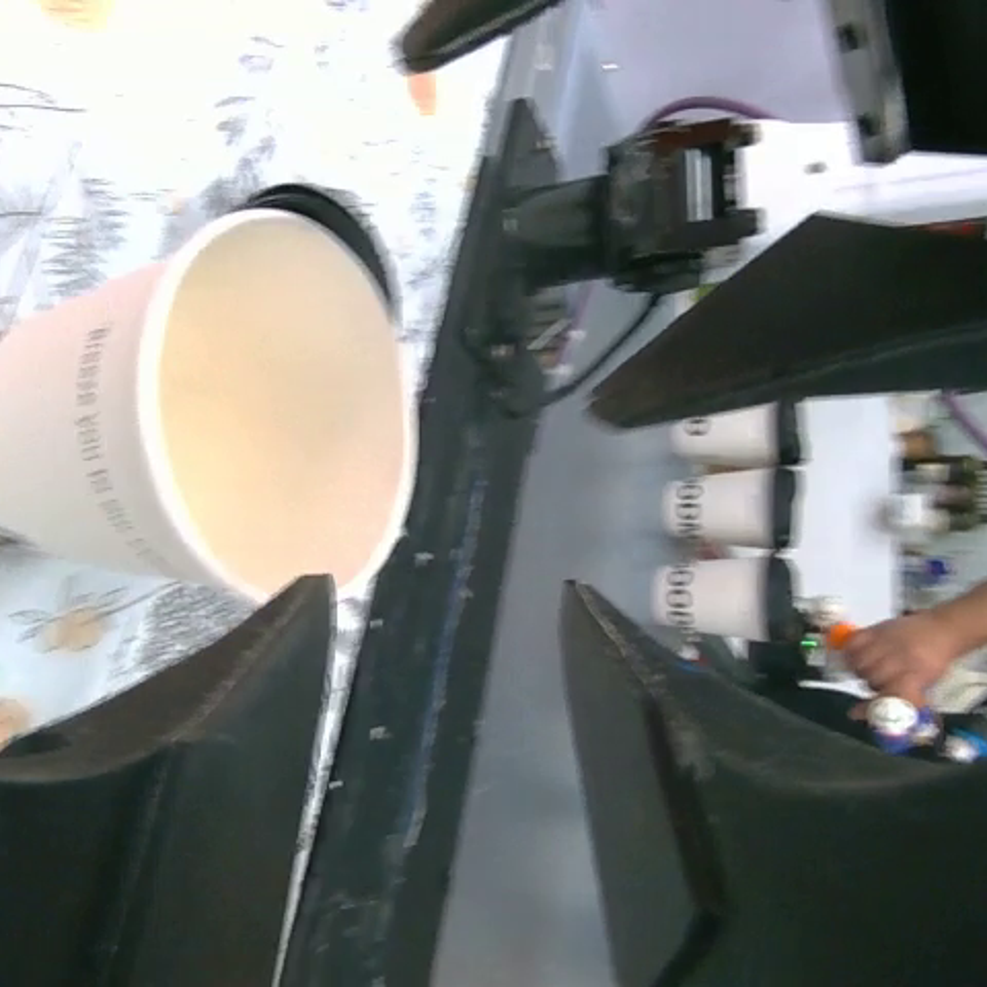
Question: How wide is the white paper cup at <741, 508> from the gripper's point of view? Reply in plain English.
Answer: The white paper cup at <741, 508> has a width of 7.0 centimetres.

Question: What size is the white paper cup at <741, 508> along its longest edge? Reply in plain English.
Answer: End to end, the white paper cup at <741, 508> spans about 12.7 centimetres.

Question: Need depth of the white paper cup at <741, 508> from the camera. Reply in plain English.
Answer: The scene depth at the white paper cup at <741, 508> is 78.7 centimetres.

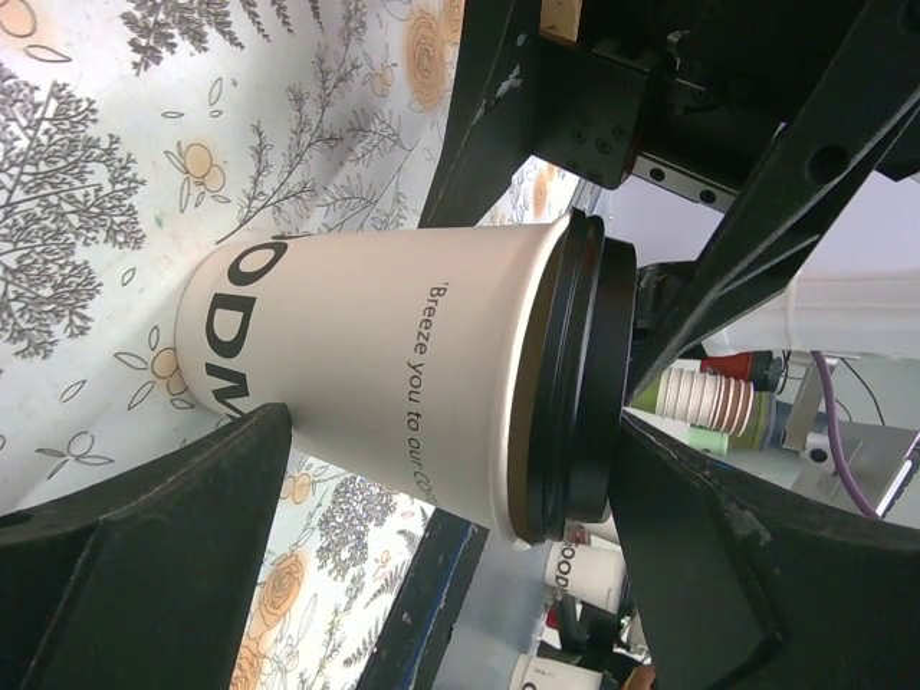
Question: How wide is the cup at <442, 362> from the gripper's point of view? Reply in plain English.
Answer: The cup at <442, 362> has a width of 6.9 centimetres.

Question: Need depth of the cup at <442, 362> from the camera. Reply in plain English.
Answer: The scene depth at the cup at <442, 362> is 11.9 centimetres.

